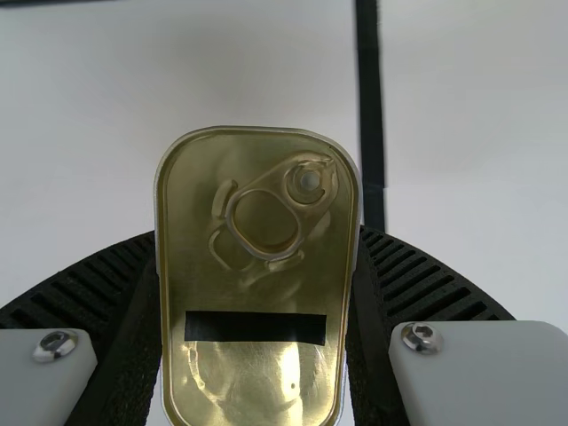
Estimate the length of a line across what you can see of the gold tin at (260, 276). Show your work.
True size ≈ 5.0 cm
Opposite edges: (160, 276), (351, 276)
Apparent size = 351 - 160 = 191 px
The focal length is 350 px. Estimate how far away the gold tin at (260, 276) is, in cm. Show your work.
Depth = focal length × true size / apparent size = 350 × 5.0 / 191 = 9.2 cm
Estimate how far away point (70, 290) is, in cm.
8.1
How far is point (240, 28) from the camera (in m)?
0.268
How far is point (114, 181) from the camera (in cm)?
27.8
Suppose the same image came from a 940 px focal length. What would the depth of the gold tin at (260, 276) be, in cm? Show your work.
Depth = focal length × true size / apparent size = 940 × 5.0 / 191 = 24.6 cm
